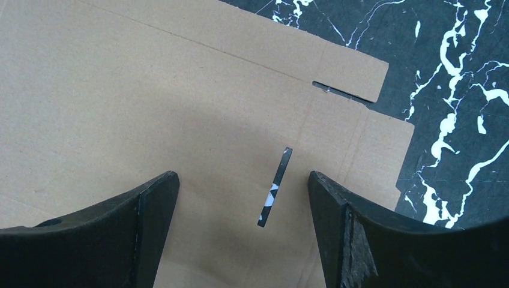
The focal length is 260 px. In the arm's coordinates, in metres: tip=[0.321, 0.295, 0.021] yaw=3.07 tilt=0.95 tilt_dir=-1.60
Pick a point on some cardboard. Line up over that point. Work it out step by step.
Cardboard: at (152, 87)
Where the gripper would land: (242, 177)
Offset right in the picture ≈ -0.054 m
Offset up in the picture ≈ 0.054 m
Picture right, in the arm's axes = (cos(yaw), sin(yaw)) = (cos(3.07), sin(3.07)) = (-0.997, 0.072)
Picture up, in the arm's axes = (-sin(yaw), cos(yaw)) = (-0.072, -0.997)
Move = offset right × picture right + offset up × picture up = -0.054 × (-0.997, 0.072) + 0.054 × (-0.072, -0.997) = (0.050, -0.058) m
Target = tip + move = (0.321, 0.295) + (0.050, -0.058) = (0.371, 0.237) m
Distance to move = √(0.050² + (-0.058)²) = 0.077 m
Lined up already (within 0.02 m)? 0.077 ≥ 0.02, so no
